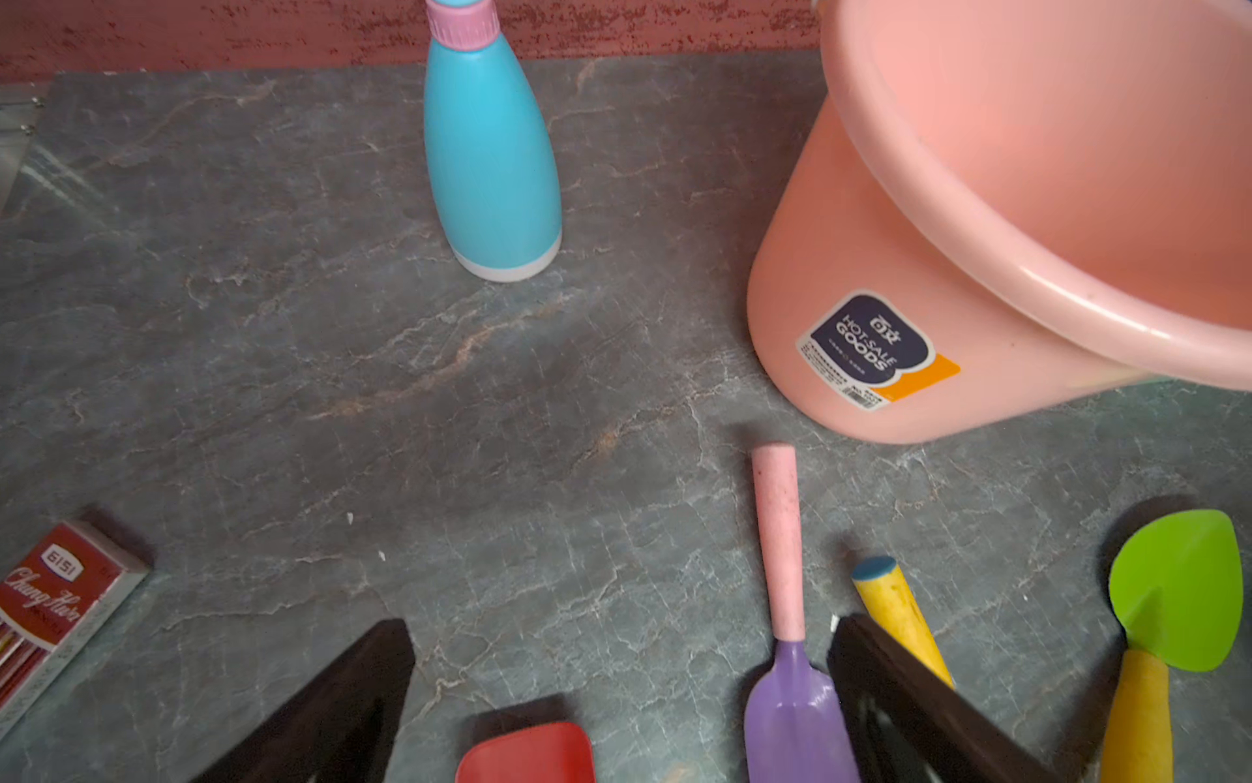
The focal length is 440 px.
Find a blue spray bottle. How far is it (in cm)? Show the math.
Pixel: (489, 148)
Opposite edges: (425, 148), (545, 127)
Size in pixels = √((545 - 425)² + (148 - 127)²) = 122 px
Physical size ≈ 6.7 cm
Depth = focal length · physical size / size in pixels = 440 · 6.7 / 122 = 24.2 cm
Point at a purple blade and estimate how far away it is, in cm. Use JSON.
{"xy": [797, 743], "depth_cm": 23.1}
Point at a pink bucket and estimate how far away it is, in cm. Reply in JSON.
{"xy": [1006, 254], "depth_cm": 12.6}
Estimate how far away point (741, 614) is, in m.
0.256
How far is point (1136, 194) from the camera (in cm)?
21.7
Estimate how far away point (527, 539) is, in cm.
26.1
